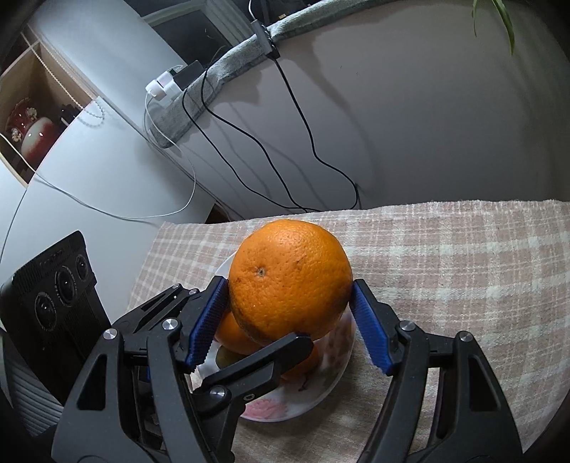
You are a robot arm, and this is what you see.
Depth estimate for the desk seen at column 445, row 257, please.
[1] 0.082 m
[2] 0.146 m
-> 2
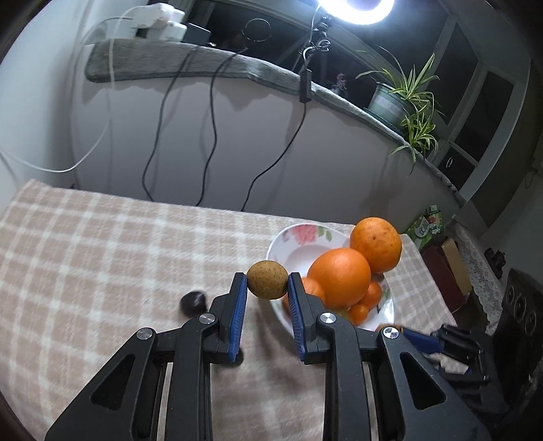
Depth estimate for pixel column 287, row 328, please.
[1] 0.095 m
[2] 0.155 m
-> 2
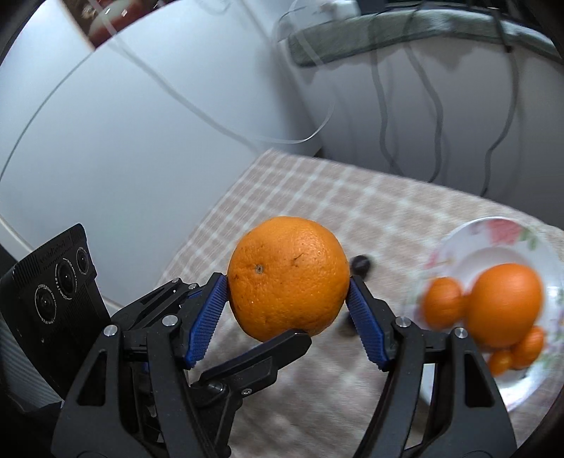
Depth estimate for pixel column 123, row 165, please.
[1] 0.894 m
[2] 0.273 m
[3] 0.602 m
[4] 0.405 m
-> 2
